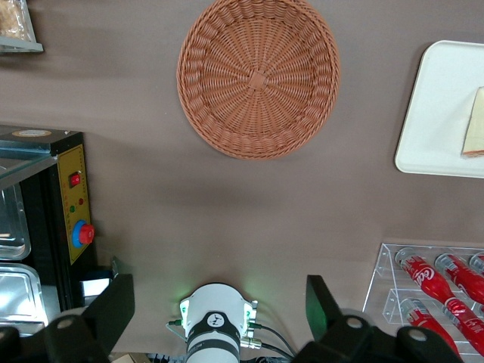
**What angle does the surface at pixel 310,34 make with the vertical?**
30°.

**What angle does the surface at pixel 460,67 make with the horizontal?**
0°.

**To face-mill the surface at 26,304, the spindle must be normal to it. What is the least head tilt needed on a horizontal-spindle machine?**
89°.

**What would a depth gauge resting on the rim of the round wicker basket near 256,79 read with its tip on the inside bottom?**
5 centimeters.

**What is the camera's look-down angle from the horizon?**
70°.

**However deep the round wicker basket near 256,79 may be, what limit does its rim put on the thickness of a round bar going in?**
28 centimeters.

